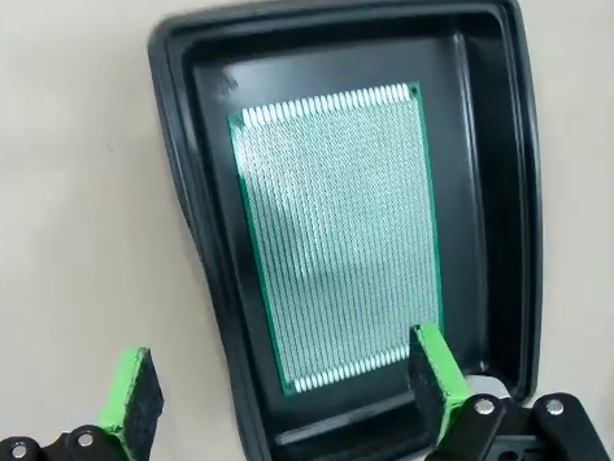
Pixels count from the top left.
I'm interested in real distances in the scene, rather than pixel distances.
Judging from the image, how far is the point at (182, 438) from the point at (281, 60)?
roughly 15.9 cm
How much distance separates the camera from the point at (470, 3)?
Looks like 15.0 cm.
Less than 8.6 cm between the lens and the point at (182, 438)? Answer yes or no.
no
